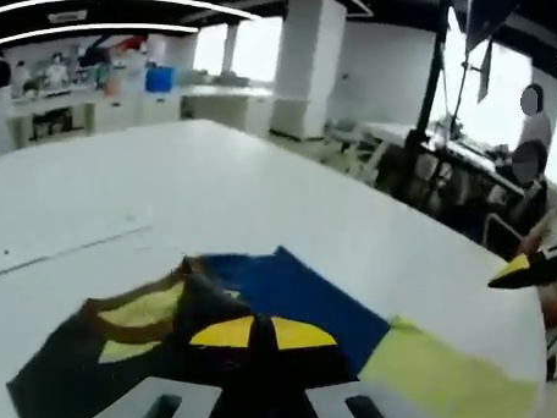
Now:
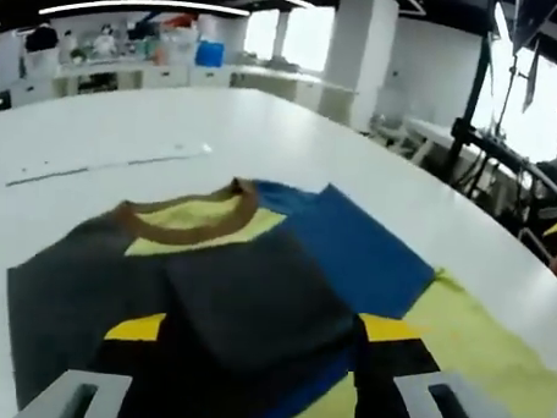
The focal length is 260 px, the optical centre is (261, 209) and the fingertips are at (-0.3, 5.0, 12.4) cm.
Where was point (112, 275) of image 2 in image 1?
[95, 383]
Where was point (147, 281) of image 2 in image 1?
[121, 386]
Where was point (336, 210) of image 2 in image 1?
[289, 276]
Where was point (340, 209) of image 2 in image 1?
[292, 274]
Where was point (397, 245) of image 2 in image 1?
[351, 304]
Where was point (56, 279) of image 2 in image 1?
[50, 391]
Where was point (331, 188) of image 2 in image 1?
[282, 252]
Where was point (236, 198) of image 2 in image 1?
[188, 281]
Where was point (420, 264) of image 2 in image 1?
[375, 319]
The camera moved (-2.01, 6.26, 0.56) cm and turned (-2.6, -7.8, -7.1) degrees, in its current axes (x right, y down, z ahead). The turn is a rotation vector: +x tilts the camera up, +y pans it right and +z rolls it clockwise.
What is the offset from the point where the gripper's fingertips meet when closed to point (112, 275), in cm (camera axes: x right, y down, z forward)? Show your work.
Match in image 1: (95, 383)
Lens distortion: too large to triangulate
Depth by eye ≈ 14.7 cm
Right of the camera ≈ -9.8 cm
Down from the camera ≈ 4.3 cm
Offset = (right, down, depth) - fingertips = (-9.8, 4.3, 14.7) - (-0.3, 5.0, 12.4) = (-9.5, -0.7, 2.3) cm
If I closed now, would that point be between the fingertips? no
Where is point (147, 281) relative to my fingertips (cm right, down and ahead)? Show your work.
Match in image 1: (121, 386)
Lens distortion: too large to triangulate
Depth by eye ≈ 15.0 cm
Right of the camera ≈ -7.3 cm
Down from the camera ≈ 4.6 cm
Offset = (right, down, depth) - fingertips = (-7.3, 4.6, 15.0) - (-0.3, 5.0, 12.4) = (-7.0, -0.4, 2.6) cm
If I closed now, would that point be between the fingertips? no
